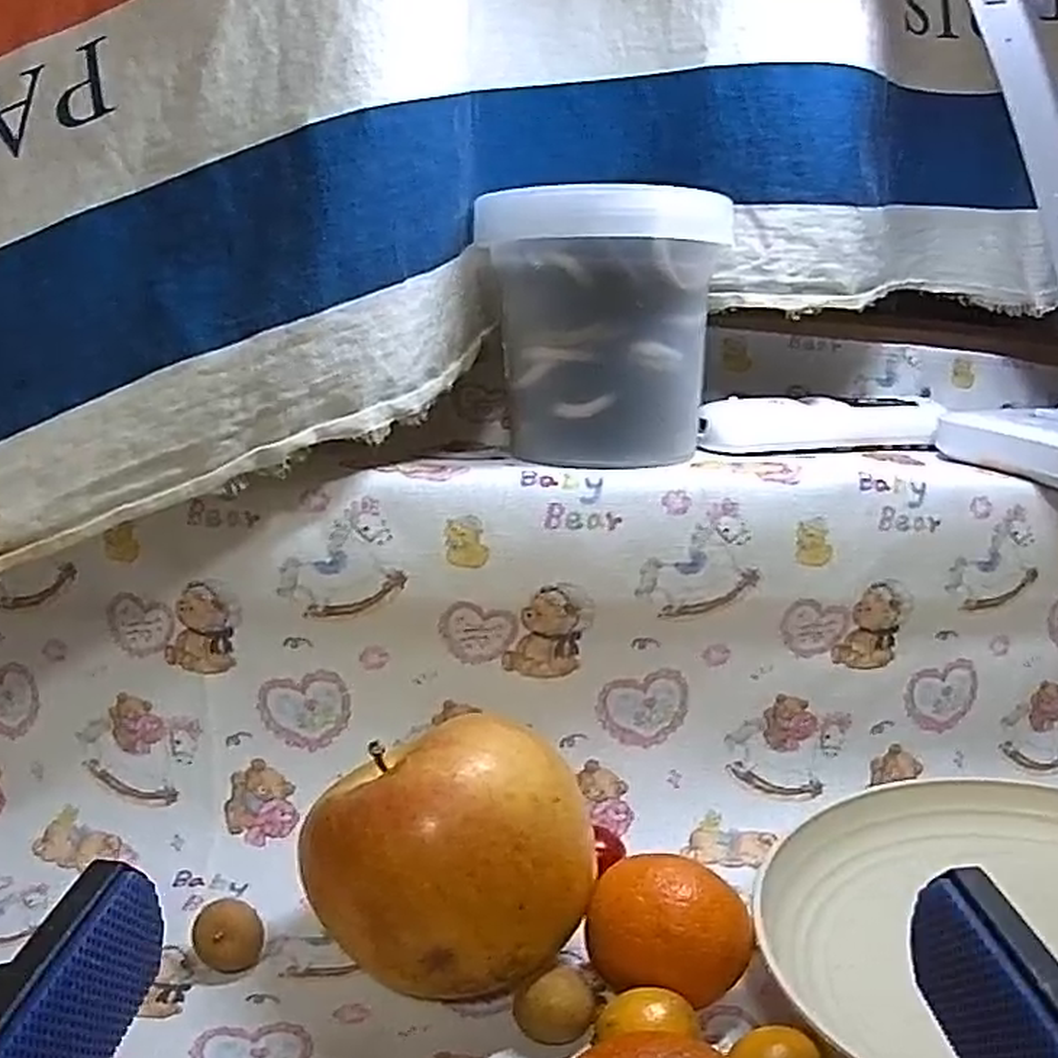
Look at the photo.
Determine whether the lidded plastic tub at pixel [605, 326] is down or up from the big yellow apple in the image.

up

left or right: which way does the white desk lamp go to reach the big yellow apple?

left

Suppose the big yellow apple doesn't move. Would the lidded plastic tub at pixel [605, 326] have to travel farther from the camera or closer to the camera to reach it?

closer

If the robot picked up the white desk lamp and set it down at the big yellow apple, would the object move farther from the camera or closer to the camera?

closer

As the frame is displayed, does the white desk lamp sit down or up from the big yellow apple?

up

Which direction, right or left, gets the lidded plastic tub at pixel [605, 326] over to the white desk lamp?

right

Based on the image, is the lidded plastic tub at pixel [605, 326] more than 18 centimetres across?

nope

